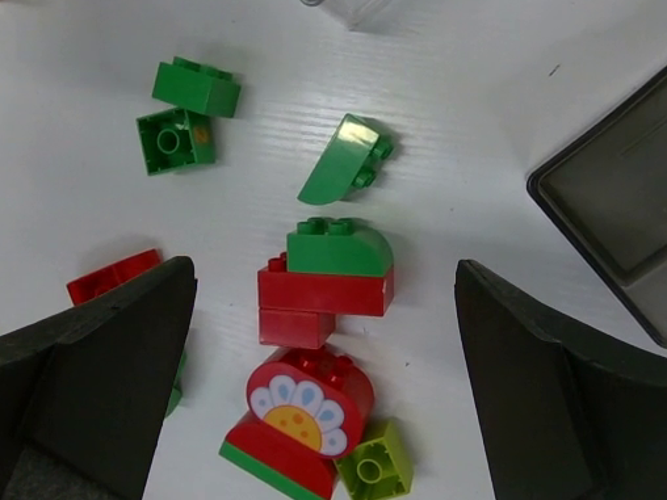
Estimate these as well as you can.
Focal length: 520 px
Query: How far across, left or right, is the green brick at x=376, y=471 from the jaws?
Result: 0.9 inches to the right.
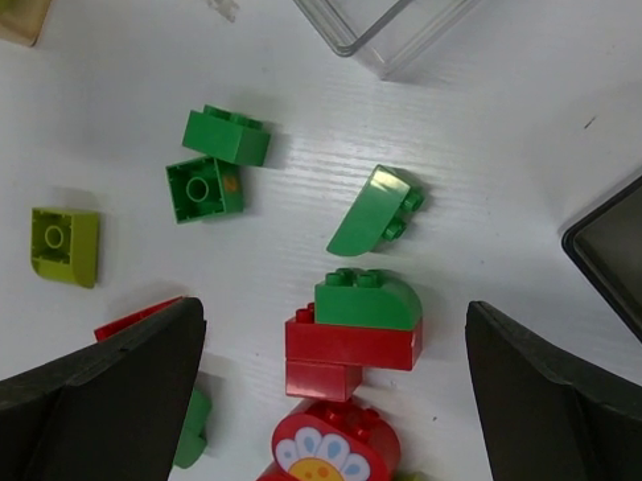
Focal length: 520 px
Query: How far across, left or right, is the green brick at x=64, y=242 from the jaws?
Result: 6.5 inches to the left.
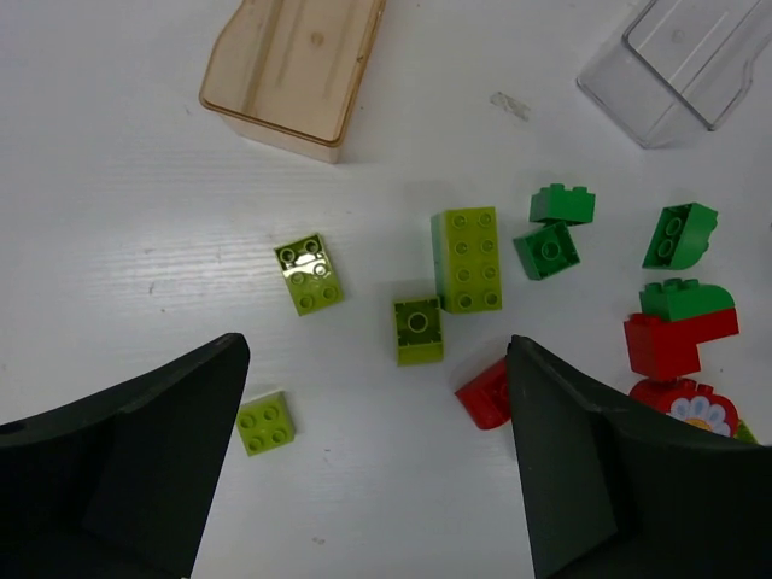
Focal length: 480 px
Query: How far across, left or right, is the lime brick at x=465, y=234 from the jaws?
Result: 2.1 inches to the right.
